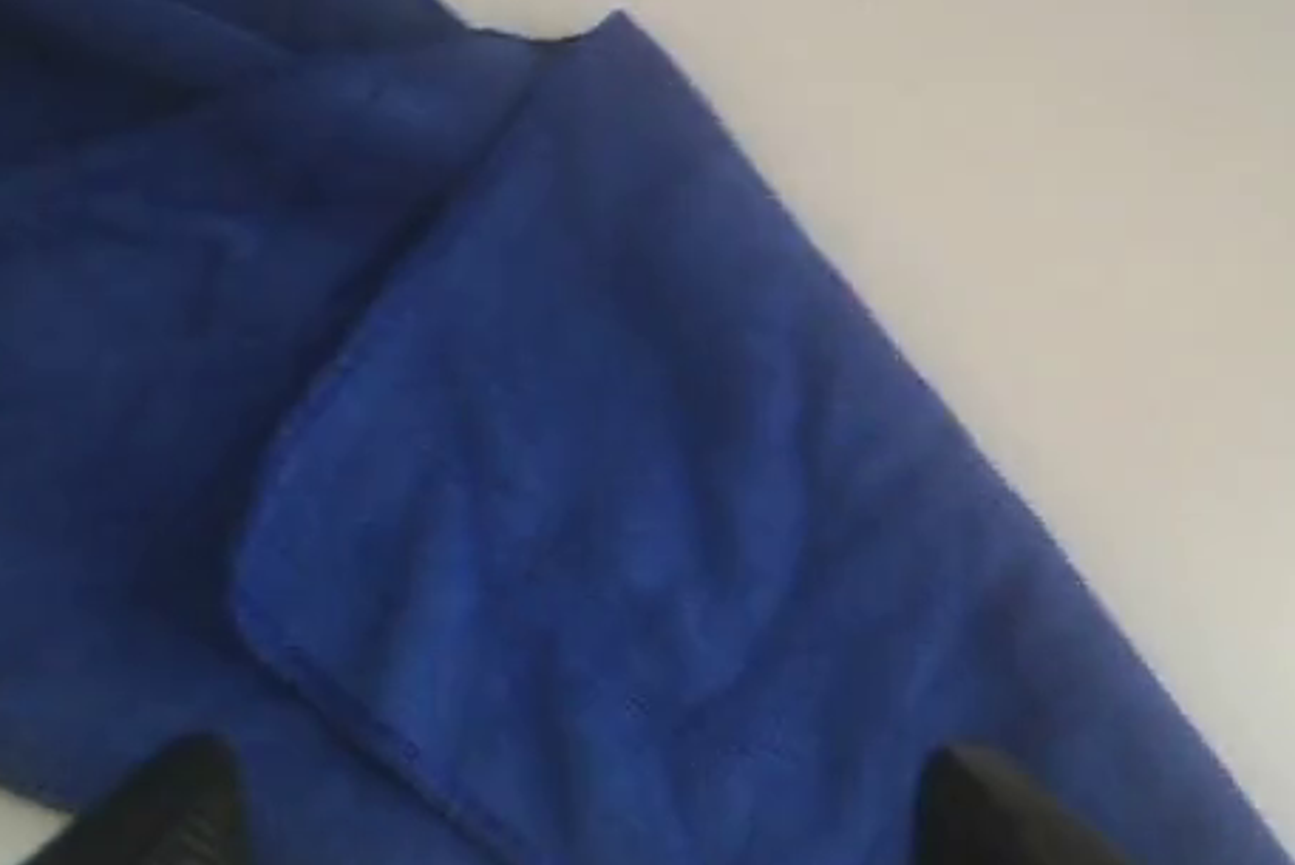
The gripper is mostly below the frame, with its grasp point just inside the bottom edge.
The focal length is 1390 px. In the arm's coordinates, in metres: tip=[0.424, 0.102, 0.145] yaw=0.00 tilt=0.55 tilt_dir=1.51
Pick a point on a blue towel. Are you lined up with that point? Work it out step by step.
Blue towel: at (199, 336)
Spot straight below the gripper: (527, 801)
Error right in the picture ≈ -0.064 m
Error up in the picture ≈ 0.085 m
Picture right, in the arm's axes = (cos(yaw), sin(yaw)) = (cos(0.00), sin(0.00)) = (1.000, 0.000)
Picture up, in the arm's axes = (-sin(yaw), cos(yaw)) = (0.000, 1.000)
Move = error right × picture right + error up × picture up = -0.064 × (1.000, 0.000) + 0.085 × (0.000, 1.000) = (-0.064, 0.085) m
Target = tip + move = (0.424, 0.102) + (-0.064, 0.085) = (0.360, 0.187) m
Length of the move = √((-0.064)² + 0.085²) = 0.106 m
Lined up (within 0.02 m)? 0.106 ≥ 0.02, so no
